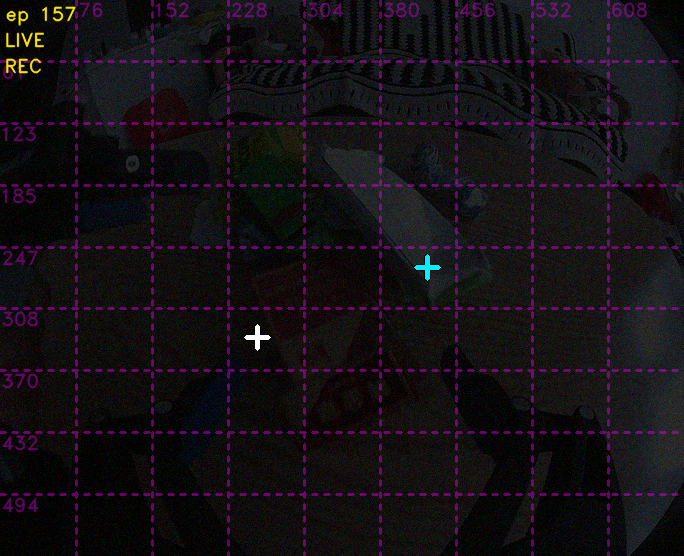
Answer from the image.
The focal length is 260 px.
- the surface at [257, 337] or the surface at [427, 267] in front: the surface at [427, 267]
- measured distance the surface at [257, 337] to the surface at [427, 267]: 100 mm
